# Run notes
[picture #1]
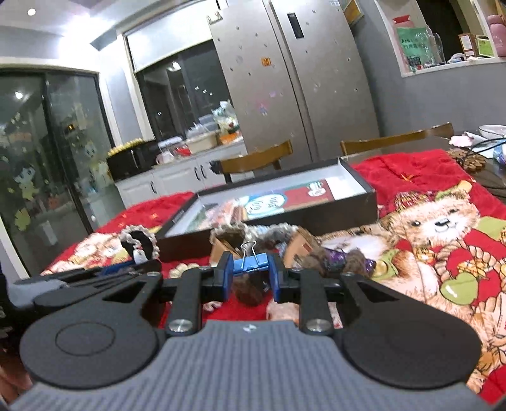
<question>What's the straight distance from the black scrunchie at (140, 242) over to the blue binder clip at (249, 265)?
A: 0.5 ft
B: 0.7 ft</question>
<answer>A: 0.5 ft</answer>
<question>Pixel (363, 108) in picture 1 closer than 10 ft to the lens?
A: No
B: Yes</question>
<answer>B: Yes</answer>
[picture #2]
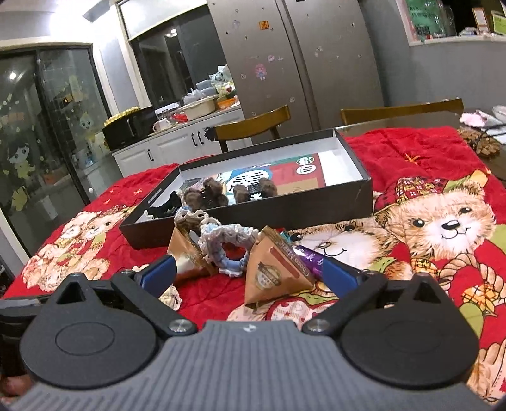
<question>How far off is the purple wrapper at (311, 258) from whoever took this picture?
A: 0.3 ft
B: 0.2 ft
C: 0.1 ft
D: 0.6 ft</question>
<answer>D: 0.6 ft</answer>
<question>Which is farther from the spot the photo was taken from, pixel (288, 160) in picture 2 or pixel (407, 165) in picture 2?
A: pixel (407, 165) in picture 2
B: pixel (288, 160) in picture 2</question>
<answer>B: pixel (288, 160) in picture 2</answer>
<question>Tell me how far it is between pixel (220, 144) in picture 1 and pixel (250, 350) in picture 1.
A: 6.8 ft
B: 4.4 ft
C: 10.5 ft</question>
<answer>A: 6.8 ft</answer>
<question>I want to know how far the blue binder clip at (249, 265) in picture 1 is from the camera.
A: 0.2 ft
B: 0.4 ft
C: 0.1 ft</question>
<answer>B: 0.4 ft</answer>
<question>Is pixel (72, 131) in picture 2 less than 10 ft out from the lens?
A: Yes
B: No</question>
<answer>A: Yes</answer>
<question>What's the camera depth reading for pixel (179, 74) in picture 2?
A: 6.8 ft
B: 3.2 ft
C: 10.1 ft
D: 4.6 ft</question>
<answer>A: 6.8 ft</answer>
